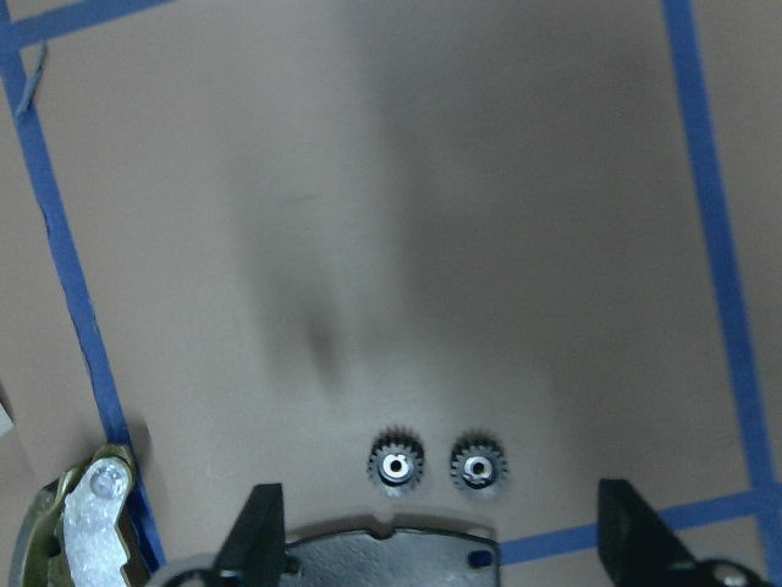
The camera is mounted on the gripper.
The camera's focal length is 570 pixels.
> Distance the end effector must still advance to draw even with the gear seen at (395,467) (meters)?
0.061 meters.
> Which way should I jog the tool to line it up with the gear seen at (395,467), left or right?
Pretty sure it's left.
